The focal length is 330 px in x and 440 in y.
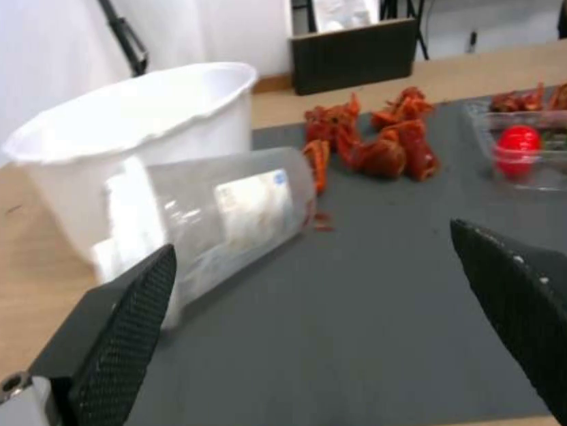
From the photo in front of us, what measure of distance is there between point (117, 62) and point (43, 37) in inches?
6.08

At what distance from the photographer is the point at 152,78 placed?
0.420 meters

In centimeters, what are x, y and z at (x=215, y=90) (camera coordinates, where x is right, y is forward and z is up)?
(-8.4, 41.0, 11.3)

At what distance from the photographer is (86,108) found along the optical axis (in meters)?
0.372

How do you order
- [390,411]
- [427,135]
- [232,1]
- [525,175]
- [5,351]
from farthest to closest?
1. [232,1]
2. [427,135]
3. [525,175]
4. [5,351]
5. [390,411]

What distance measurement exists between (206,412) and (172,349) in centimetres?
5.0

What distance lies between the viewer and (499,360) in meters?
0.187

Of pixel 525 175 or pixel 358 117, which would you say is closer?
pixel 525 175

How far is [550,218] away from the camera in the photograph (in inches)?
10.48

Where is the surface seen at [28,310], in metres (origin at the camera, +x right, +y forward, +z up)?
(-0.217, 0.280, -0.062)

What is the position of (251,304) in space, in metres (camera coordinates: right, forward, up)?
(-0.024, 0.247, -0.051)

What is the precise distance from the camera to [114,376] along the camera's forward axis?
79mm

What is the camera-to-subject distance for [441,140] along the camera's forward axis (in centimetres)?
40.3

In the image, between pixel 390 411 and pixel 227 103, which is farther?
pixel 227 103

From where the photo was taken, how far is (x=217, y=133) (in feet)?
0.879

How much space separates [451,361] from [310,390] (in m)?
0.083

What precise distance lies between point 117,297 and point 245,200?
152 millimetres

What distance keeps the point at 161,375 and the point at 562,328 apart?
20.7 centimetres

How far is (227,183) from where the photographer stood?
0.233 metres

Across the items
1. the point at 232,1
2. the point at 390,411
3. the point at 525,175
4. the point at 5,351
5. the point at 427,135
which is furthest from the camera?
the point at 232,1

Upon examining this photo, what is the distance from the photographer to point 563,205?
27.4 centimetres

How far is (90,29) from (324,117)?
0.556 meters

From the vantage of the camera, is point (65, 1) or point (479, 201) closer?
point (479, 201)
